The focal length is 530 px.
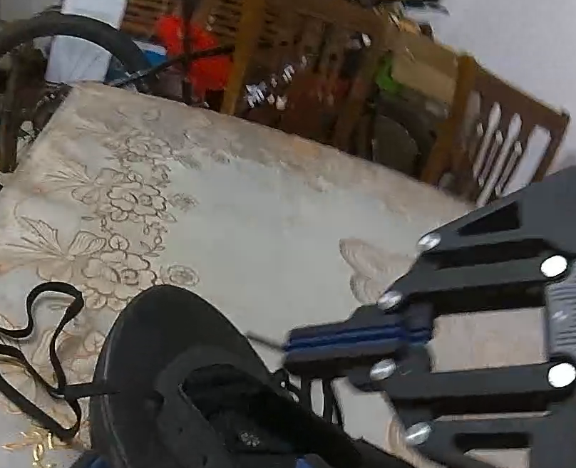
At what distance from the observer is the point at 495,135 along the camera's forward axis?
1358mm

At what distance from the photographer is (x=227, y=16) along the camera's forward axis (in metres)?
2.04

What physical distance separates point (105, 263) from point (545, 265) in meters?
0.31

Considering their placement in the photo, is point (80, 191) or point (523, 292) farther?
point (80, 191)

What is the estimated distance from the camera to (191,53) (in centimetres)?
149.3

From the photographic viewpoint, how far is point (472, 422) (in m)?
0.17

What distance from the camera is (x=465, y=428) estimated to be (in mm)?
165

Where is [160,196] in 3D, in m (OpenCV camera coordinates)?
(-0.118, -0.036, 0.490)

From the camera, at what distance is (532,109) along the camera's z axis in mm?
1322

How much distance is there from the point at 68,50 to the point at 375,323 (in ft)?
5.51

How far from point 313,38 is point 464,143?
18.55 inches

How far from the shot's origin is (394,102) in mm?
1759

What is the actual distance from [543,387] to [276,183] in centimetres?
47.3

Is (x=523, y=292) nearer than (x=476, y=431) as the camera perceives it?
No

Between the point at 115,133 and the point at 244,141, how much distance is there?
172 millimetres

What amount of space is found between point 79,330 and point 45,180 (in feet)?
0.61

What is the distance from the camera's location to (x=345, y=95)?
55.57 inches

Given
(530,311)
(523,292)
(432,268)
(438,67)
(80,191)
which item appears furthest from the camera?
(438,67)

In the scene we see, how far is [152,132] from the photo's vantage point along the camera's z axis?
60.2cm

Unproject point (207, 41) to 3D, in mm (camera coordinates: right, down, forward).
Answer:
(-260, -696, 1808)

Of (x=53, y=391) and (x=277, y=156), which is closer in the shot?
(x=53, y=391)

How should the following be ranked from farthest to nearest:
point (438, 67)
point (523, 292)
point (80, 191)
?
point (438, 67) → point (80, 191) → point (523, 292)

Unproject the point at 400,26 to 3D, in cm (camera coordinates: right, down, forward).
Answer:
(44.4, -80.0, 189.6)
